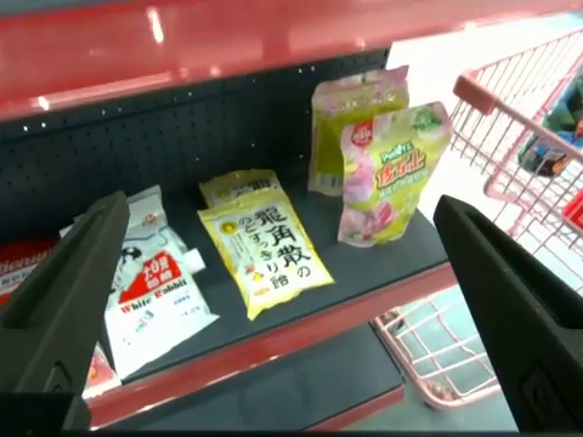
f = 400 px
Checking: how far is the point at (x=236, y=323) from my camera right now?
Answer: 512 mm
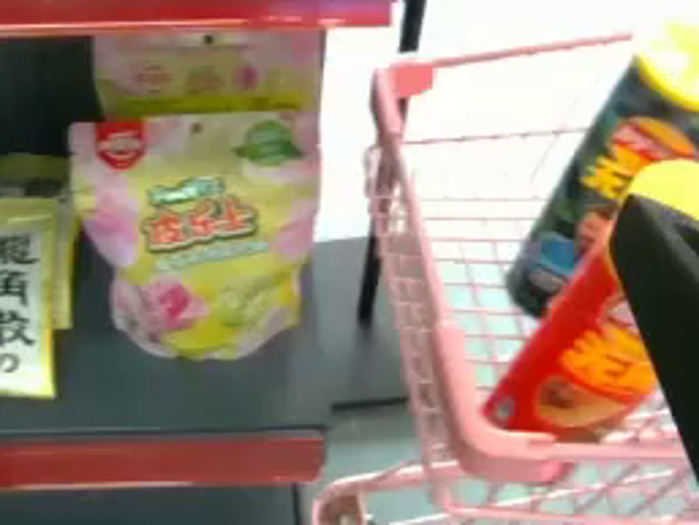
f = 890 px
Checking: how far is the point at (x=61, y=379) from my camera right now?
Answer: 666 mm
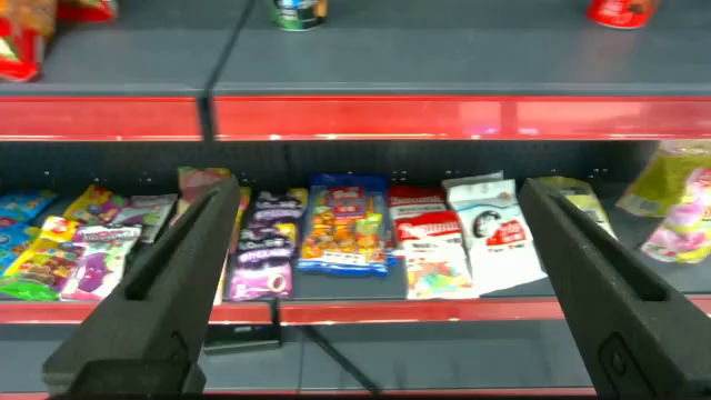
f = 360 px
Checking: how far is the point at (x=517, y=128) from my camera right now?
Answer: 335 mm
